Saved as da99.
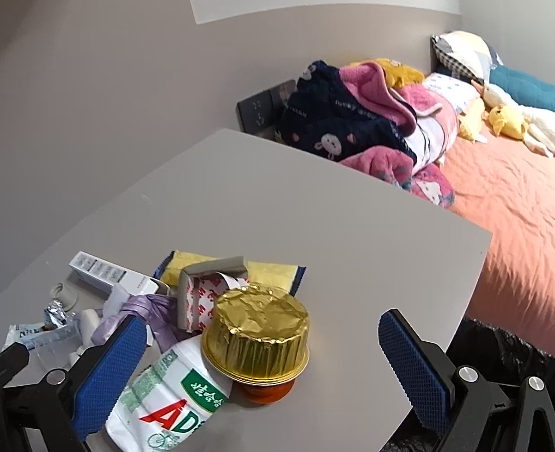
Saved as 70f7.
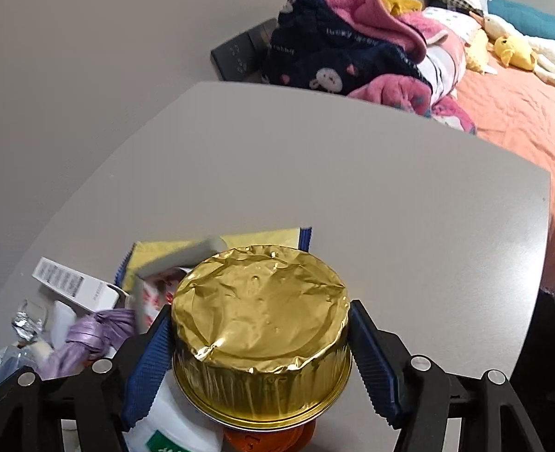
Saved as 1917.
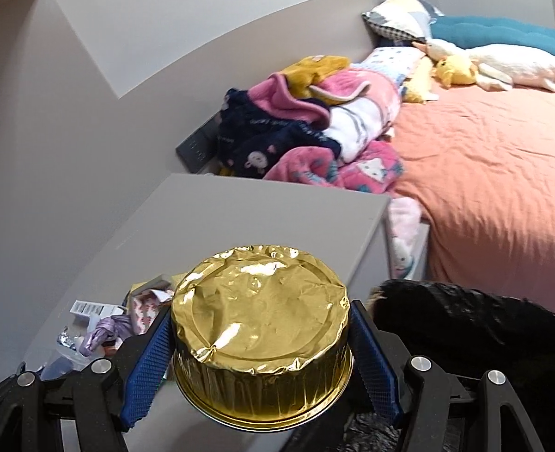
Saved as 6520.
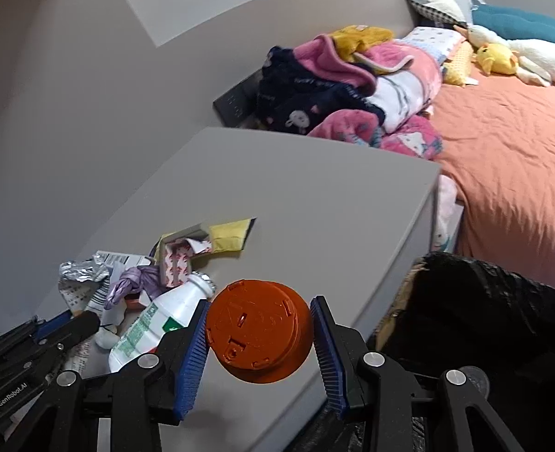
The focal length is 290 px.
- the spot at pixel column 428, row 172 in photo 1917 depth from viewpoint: 0.692 metres
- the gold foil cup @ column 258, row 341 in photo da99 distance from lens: 0.163 metres
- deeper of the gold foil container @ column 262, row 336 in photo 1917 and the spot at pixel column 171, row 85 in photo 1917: The spot at pixel column 171, row 85 in photo 1917
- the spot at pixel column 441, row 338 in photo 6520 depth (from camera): 0.378 metres
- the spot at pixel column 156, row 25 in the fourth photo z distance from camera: 0.427 metres
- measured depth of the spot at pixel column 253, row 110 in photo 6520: 0.664 metres
